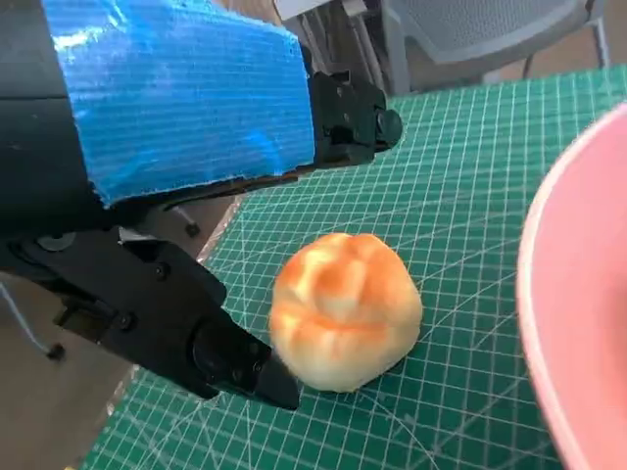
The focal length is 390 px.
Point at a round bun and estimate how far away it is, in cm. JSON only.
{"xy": [345, 308], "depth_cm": 16.9}
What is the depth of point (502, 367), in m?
0.170
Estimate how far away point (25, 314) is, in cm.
158.2
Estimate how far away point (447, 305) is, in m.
0.200
